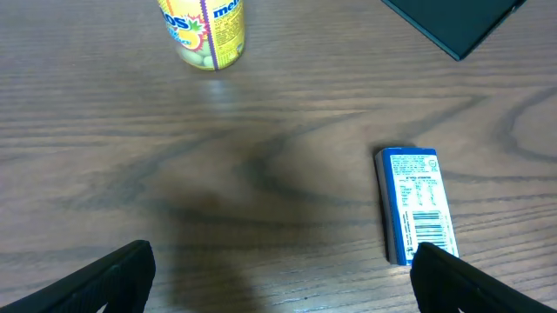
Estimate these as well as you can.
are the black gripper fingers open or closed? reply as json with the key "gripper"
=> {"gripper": "open"}
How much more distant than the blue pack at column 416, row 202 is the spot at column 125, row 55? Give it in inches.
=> 1.9
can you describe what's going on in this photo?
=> a few items are spread out on a dark wood-grain surface, with a yellow mentos container at the top, part of a dark green object in the top right corner, and a blue pack with a white printed label on the right. two black gripper fingers poke in from the bottom corners, and nothing is held between them.
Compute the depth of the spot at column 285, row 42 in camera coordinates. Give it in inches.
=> 9.6
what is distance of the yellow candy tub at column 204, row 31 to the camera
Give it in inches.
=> 7.3
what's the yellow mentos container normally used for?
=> it's used for holding mentos sweets.
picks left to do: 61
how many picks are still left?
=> 61 picks
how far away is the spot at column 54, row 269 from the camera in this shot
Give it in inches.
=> 6.8
